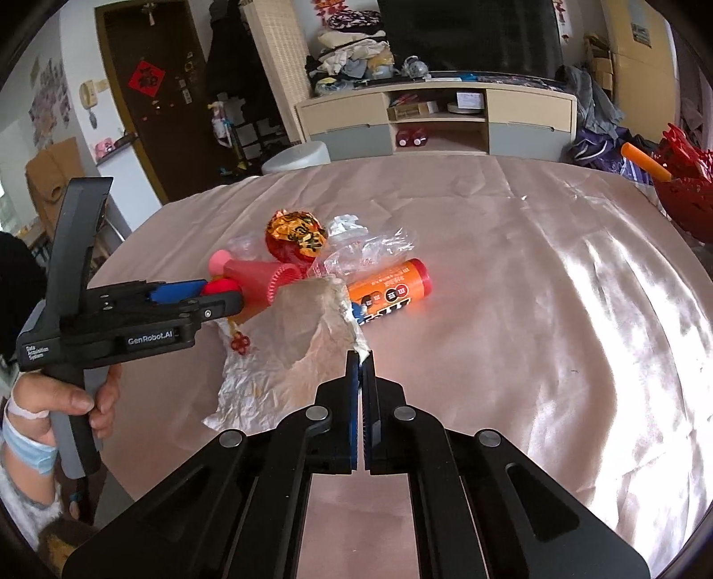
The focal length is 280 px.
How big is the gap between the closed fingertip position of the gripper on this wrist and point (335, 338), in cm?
1.9

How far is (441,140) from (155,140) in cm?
200.3

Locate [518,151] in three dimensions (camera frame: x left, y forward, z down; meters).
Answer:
(-0.814, 1.058, -0.710)

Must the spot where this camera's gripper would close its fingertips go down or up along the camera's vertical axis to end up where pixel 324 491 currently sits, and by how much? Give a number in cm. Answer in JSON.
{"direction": "down", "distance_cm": 6.4}

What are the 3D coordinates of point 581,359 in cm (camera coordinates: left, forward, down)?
(-13.9, 12.3, 4.0)

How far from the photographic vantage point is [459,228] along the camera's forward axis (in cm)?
23.7

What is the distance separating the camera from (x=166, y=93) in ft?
4.44

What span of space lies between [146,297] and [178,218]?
1.236 ft

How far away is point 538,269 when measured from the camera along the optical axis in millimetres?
181

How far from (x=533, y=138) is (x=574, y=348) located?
137.0 centimetres

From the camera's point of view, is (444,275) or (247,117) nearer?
(444,275)

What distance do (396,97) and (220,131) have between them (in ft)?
4.55

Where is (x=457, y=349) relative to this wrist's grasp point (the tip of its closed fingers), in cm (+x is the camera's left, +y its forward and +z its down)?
(-6.0, 2.5, -0.3)

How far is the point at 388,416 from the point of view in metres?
0.08

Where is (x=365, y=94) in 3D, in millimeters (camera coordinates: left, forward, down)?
(-47, 1116, -999)

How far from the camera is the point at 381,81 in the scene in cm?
119.7

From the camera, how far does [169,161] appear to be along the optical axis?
152.6 centimetres

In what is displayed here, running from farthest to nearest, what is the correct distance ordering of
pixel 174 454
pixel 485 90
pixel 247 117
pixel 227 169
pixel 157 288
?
1. pixel 227 169
2. pixel 247 117
3. pixel 485 90
4. pixel 157 288
5. pixel 174 454

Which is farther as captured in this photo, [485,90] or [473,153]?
[473,153]

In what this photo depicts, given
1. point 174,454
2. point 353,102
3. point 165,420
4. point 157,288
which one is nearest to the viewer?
point 174,454

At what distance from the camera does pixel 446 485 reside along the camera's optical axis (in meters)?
0.05

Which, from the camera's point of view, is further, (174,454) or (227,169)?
(227,169)

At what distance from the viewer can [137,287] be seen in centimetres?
17.2

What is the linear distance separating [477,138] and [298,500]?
5.444 feet

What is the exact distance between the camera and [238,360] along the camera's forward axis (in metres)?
0.17

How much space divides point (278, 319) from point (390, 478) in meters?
0.11

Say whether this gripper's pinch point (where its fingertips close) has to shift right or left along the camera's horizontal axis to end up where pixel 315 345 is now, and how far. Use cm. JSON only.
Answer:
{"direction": "left", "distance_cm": 2.1}
